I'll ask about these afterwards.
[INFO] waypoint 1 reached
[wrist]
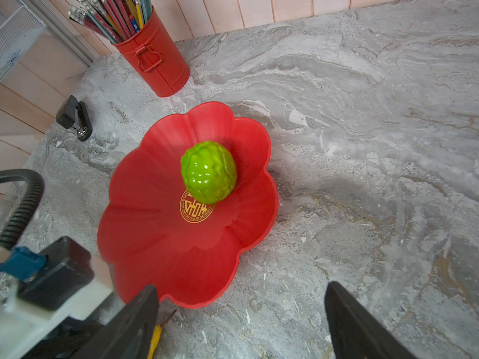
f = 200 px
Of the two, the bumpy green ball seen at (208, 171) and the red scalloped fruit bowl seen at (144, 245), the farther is the red scalloped fruit bowl.
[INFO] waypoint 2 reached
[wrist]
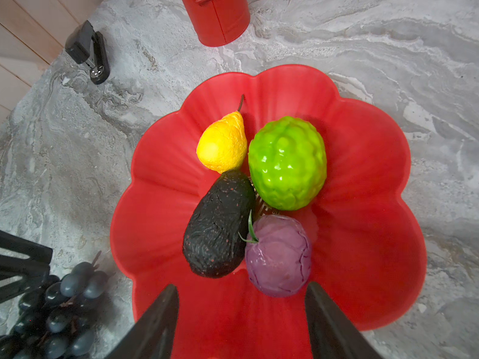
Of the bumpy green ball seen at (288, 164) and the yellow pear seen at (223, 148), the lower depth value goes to the bumpy green ball.
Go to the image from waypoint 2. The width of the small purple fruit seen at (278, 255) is 4.7 cm.
